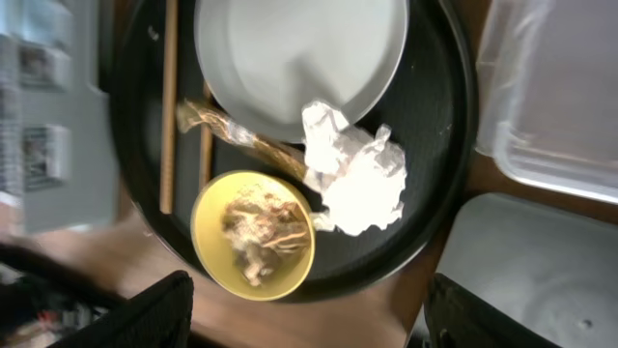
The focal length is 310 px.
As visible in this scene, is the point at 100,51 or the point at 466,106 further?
the point at 100,51

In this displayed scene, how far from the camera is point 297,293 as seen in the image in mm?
321

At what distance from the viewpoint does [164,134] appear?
340 millimetres

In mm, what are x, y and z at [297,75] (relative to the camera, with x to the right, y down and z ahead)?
(-8, -90, 290)

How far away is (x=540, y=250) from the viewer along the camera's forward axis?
0.258m

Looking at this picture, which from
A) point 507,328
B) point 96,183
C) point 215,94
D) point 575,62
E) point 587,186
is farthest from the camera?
point 96,183

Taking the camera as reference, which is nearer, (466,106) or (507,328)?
(507,328)

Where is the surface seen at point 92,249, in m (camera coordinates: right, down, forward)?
(-0.287, 0.103, 0.417)

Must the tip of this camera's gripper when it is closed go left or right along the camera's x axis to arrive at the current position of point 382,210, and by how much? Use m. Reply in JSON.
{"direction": "right", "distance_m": 0.061}

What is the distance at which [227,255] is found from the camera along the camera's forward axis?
31.9cm

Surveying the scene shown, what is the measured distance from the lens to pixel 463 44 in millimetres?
235

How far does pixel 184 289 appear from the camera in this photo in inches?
3.59

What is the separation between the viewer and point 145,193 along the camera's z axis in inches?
14.11

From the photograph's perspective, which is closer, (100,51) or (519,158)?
(519,158)

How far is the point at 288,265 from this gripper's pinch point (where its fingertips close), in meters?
0.212

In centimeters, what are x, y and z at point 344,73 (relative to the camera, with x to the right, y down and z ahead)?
(3.4, -8.8, 27.8)

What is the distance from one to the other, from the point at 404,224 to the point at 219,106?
210mm

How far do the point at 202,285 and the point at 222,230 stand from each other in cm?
9.9

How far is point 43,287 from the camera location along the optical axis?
0.423 meters

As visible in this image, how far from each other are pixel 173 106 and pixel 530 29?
0.311 metres

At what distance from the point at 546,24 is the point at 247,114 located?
252 mm

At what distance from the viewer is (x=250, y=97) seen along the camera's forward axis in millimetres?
307

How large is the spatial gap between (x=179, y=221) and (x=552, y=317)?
37.4 cm

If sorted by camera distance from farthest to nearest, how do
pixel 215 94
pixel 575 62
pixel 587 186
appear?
pixel 215 94, pixel 575 62, pixel 587 186

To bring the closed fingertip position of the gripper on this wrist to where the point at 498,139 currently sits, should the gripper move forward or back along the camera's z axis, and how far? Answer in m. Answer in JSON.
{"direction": "forward", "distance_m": 0.069}

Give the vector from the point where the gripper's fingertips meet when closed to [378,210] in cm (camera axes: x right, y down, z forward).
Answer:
(5.7, -0.5, 15.2)

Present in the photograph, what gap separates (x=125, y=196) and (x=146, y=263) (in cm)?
8.8
